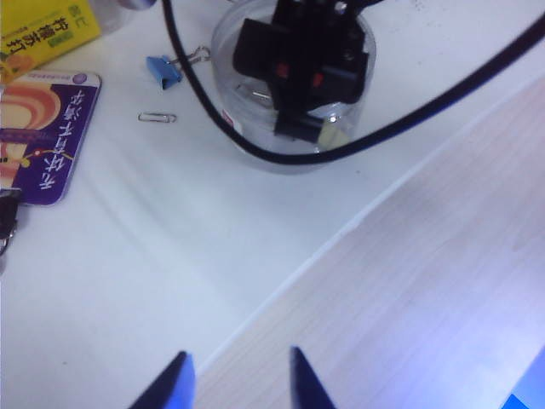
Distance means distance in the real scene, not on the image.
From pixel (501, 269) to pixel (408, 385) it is 0.118 metres.
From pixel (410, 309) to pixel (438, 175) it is 0.120 metres.
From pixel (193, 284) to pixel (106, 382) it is 0.070 metres.
